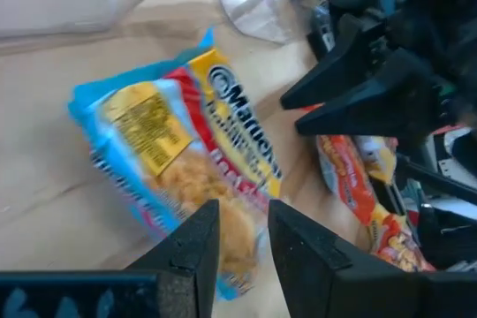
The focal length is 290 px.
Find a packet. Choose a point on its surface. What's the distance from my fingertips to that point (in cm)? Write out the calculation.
Where the fingertips would meet: at (245, 211), depth ≈ 11.0 cm
Packet: at (182, 150), depth ≈ 13.9 cm
Ahead = object depth − fingertip depth = 13.9 − 11.0 = 2.9 cm
Right of the fingertips ≈ -2.8 cm
Down from the fingertips ≈ -2.4 cm
Total distance = √(ahead² + right² + down²) = √(2.9² + (-2.8)² + (-2.4)²) = 4.7 cm
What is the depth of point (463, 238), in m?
1.179
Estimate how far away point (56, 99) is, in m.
0.134
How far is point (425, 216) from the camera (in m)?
1.308
